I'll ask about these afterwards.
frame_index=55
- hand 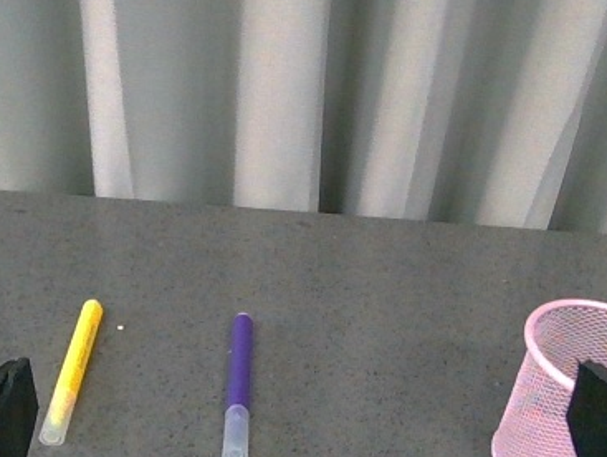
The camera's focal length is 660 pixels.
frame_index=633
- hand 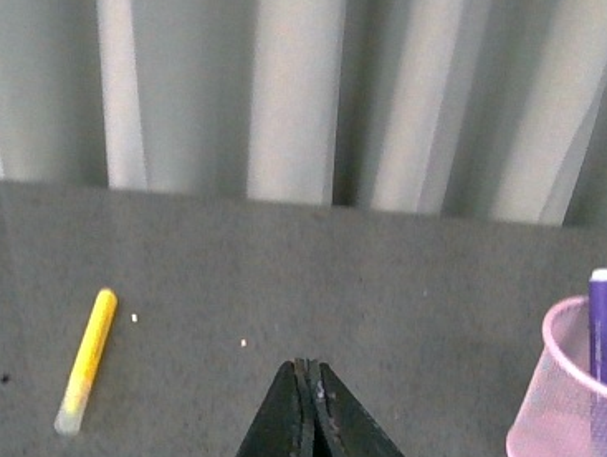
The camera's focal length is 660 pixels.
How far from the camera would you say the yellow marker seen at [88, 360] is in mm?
Roughly 429 mm.

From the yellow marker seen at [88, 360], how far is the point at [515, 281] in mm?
Roughly 367 mm.

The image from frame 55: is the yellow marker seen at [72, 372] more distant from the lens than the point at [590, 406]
Yes.

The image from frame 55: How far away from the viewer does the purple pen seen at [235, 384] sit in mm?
Roughly 439 mm.

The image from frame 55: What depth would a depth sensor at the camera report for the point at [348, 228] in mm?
Roughly 662 mm.

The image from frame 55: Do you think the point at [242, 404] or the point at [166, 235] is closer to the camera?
The point at [242, 404].

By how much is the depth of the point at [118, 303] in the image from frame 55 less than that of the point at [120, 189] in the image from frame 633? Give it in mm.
153 mm.

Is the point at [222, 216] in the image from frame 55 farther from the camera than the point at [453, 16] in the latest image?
Yes.

